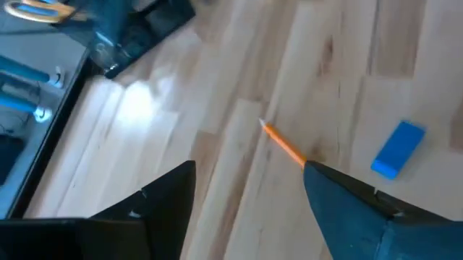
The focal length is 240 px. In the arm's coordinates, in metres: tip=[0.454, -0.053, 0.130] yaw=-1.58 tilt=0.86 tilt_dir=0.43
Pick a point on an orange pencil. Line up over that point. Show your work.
Orange pencil: at (293, 152)
Spot straight below the gripper: (308, 203)
Error right in the picture: about -0.009 m
Error up in the picture: about 0.052 m
Picture right, in the arm's axes = (cos(yaw), sin(yaw)) = (cos(-1.58), sin(-1.58)) = (-0.009, -1.000)
Picture up, in the arm's axes = (-sin(yaw), cos(yaw)) = (1.000, -0.009)
Move = error right * picture right + error up * picture up = -0.009 * (-0.009, -1.000) + 0.052 * (1.000, -0.009) = (0.052, 0.009) m
Target = tip + move = (0.454, -0.053) + (0.052, 0.009) = (0.506, -0.044) m
Length of the move = sqrt(0.052^2 + 0.009^2) = 0.053 m
Lined up already (within 0.02 m)? 0.053 >= 0.02, so no
